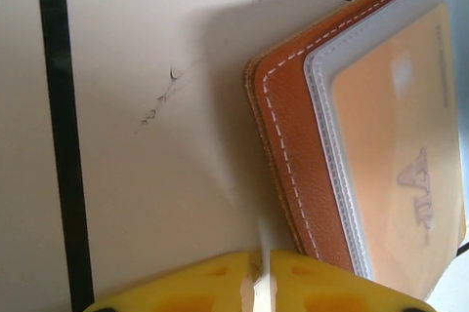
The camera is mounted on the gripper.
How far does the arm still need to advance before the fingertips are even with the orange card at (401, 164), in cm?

Around 1.8 cm forward.

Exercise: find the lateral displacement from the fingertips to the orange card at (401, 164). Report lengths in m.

Roughly 0.038 m right.

